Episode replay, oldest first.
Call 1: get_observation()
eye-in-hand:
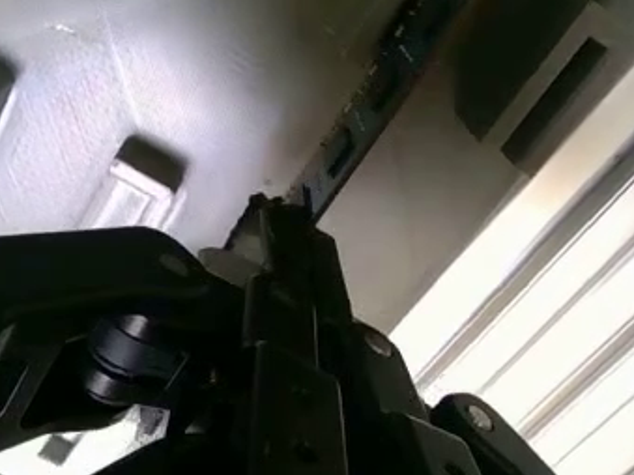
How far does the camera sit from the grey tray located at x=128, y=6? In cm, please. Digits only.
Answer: 17.0
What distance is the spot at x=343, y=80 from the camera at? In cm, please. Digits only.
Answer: 17.9
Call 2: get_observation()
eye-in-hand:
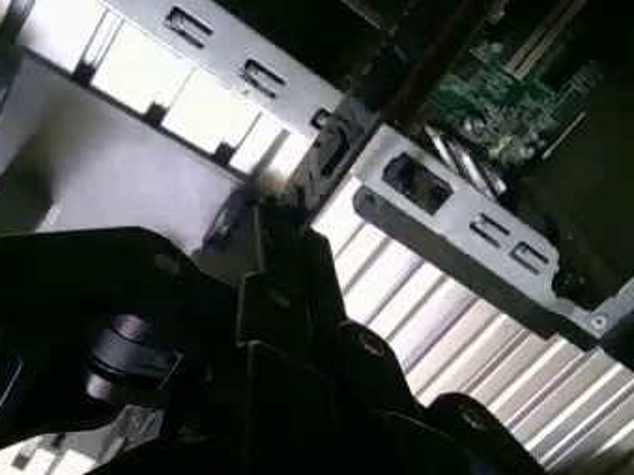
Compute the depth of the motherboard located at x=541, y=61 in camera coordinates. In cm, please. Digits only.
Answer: 34.7
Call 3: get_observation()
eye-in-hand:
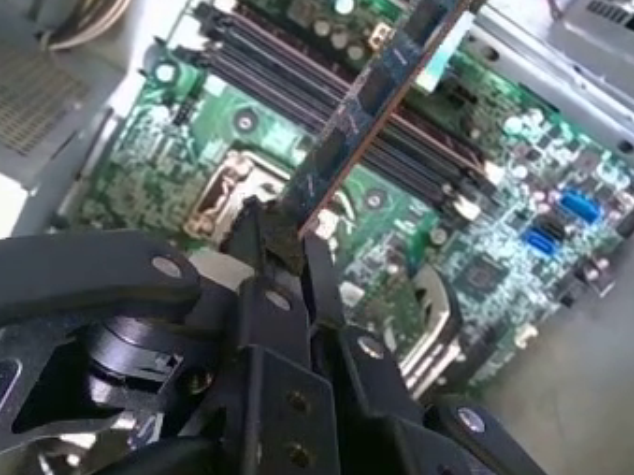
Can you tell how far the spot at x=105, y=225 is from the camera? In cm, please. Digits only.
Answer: 37.6
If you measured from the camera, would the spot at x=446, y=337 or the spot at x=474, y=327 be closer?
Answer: spot at x=446, y=337
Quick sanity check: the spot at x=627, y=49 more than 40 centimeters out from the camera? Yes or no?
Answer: no
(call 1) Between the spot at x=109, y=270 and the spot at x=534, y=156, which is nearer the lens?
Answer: spot at x=109, y=270
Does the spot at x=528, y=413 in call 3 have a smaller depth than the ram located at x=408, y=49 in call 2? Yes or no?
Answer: no
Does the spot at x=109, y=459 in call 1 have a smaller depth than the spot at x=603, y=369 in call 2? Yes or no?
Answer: yes
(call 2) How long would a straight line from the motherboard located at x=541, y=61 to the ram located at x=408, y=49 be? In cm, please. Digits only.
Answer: 21.1
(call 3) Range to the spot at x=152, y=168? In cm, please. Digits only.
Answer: 36.4
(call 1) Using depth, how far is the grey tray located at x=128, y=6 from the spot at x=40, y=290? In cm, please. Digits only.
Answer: 10.1
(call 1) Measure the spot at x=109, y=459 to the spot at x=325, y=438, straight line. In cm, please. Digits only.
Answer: 17.5
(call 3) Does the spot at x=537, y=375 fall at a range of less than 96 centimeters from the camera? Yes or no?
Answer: yes
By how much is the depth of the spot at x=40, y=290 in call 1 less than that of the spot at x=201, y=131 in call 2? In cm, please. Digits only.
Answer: 28.2
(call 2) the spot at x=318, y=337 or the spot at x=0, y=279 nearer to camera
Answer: spot at x=0, y=279
